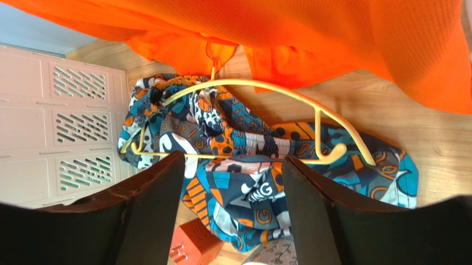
- the printed cloth at (205, 124) depth value: 354 mm
- the printed cloth at (205, 124) left/right of gripper: left
